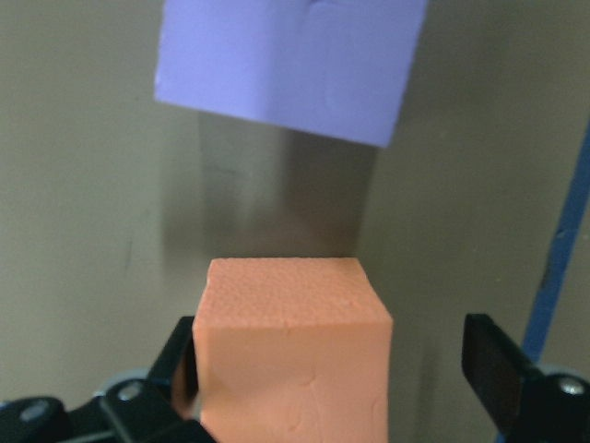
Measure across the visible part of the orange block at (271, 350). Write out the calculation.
True span: about 5.4 cm
Opposite edges: (196, 350), (389, 350)
Apparent span = 389 - 196 = 193 px
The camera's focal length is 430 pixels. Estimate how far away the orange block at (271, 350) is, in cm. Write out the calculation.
Depth = focal length * true span / apparent span = 430 * 5.4 / 193 = 12.0 cm
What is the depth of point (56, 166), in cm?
16.3
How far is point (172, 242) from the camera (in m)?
0.17
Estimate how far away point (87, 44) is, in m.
0.15
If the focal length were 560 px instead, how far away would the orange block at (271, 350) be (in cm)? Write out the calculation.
Depth = focal length * true span / apparent span = 560 * 5.4 / 193 = 15.7 cm
